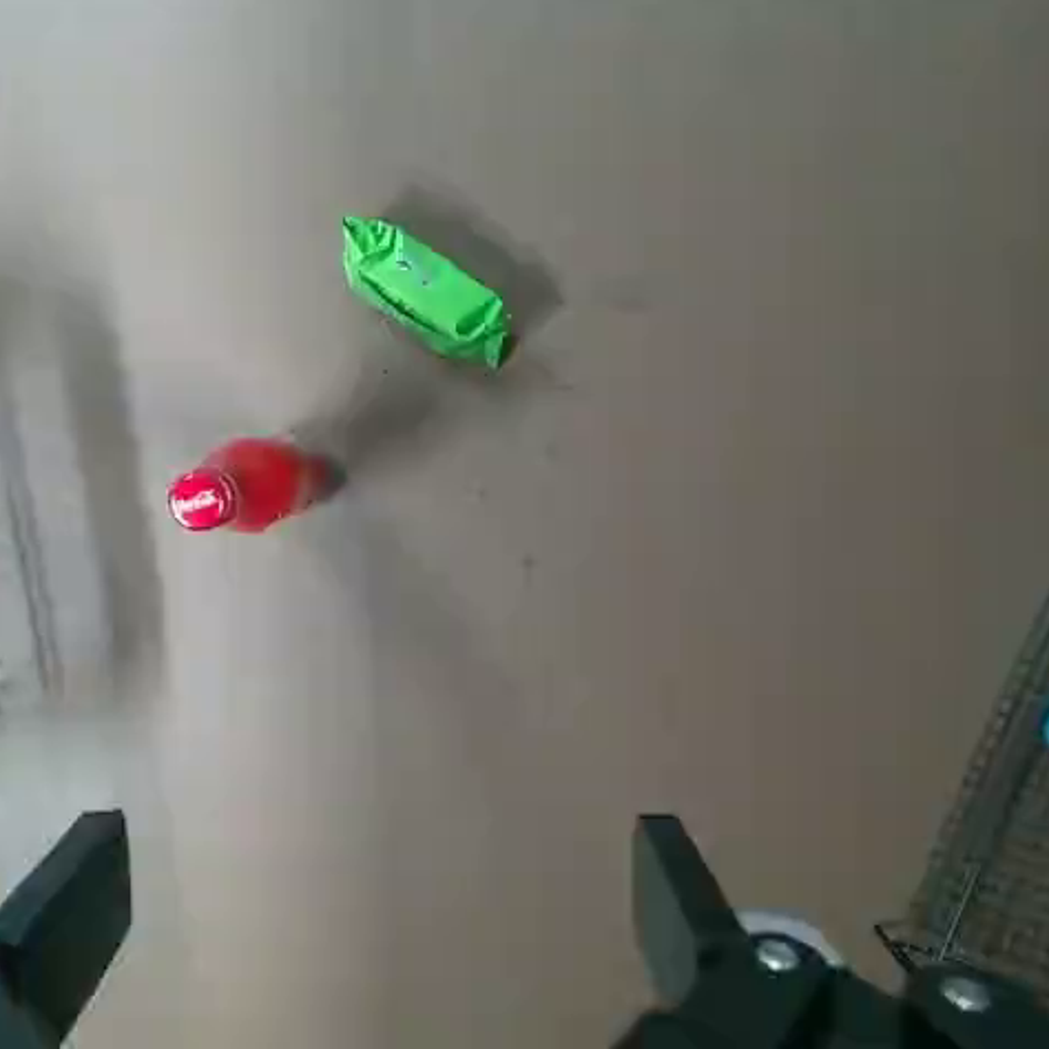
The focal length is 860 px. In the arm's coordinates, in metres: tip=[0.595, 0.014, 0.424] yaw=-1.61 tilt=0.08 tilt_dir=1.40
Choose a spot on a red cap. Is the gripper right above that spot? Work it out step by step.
Red cap: pixel (202, 496)
Where the gripper would land: (471, 536)
Error right in the picture ≈ -0.115 m
Error up in the picture ≈ 0.042 m
Picture right, in the arm's axes = (cos(yaw), sin(yaw)) = (cos(-1.61), sin(-1.61)) = (-0.039, -0.999)
Picture up, in the arm's axes = (-sin(yaw), cos(yaw)) = (0.999, -0.039)
Move = error right × picture right + error up × picture up = -0.115 × (-0.039, -0.999) + 0.042 × (0.999, -0.039) = (0.046, 0.113) m
Target = tip + move = (0.595, 0.014) + (0.046, 0.113) = (0.641, 0.127) m
Length of the move = √(0.046² + 0.113²) = 0.122 m
Lined up (within 0.02 m)? 0.122 ≥ 0.02, so no
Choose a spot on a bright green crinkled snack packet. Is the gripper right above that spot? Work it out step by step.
Bright green crinkled snack packet: pixel (399, 275)
Where the gripper would land: (471, 536)
Error right in the picture ≈ -0.038 m
Error up in the picture ≈ 0.162 m
Picture right, in the arm's axes = (cos(yaw), sin(yaw)) = (cos(-1.61), sin(-1.61)) = (-0.039, -0.999)
Picture up, in the arm's axes = (-sin(yaw), cos(yaw)) = (0.999, -0.039)
Move = error right × picture right + error up × picture up = -0.038 × (-0.039, -0.999) + 0.162 × (0.999, -0.039) = (0.163, 0.032) m
Target = tip + move = (0.595, 0.014) + (0.163, 0.032) = (0.758, 0.046) m
Length of the move = √(0.163² + 0.032²) = 0.166 m
Lined up (within 0.02 m)? 0.166 ≥ 0.02, so no
